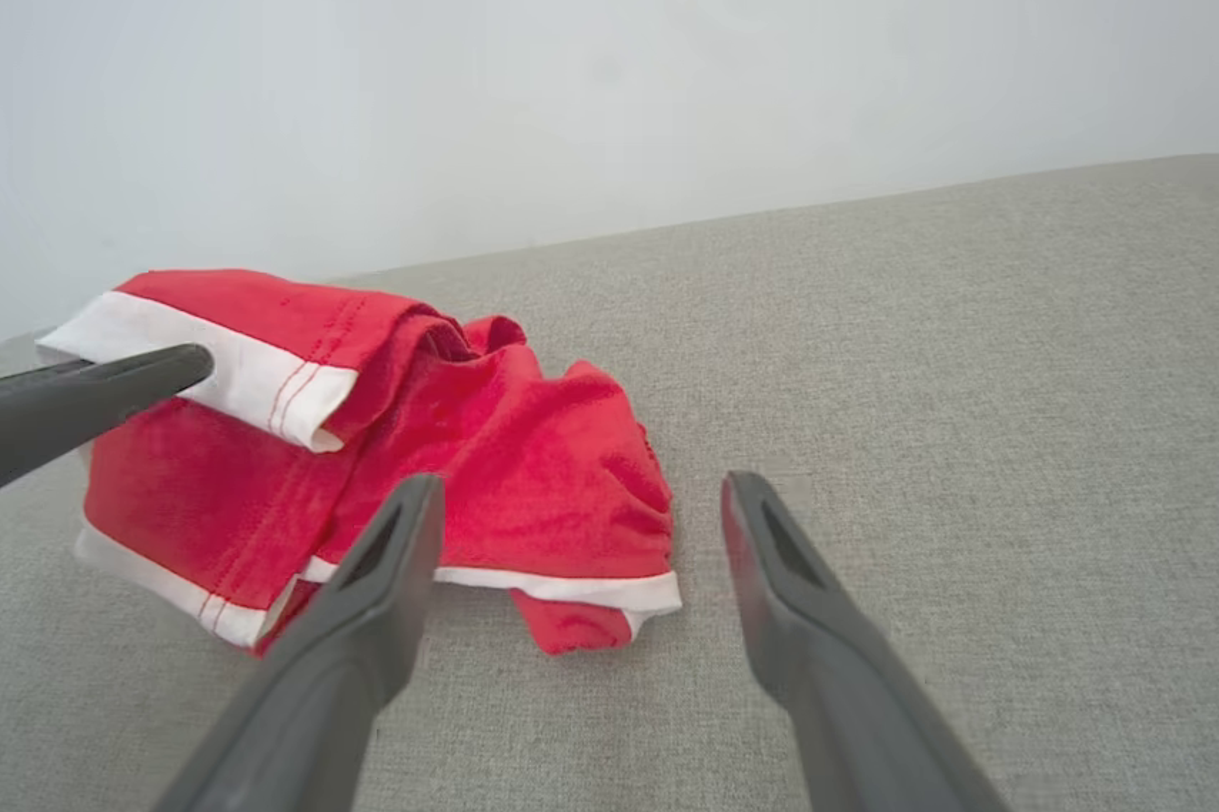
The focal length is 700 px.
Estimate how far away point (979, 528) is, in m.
0.229
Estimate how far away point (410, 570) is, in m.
0.088
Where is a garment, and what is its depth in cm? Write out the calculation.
Location: (360, 394)
Edges: (90, 457), (658, 466)
Apparent size = sqrt((658 - 90)^2 + (466 - 457)^2) = 568 px
True size ≈ 18.0 cm
Depth = focal length * true size / apparent size = 700 * 18.0 / 568 = 22.2 cm
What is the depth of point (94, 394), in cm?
17.1
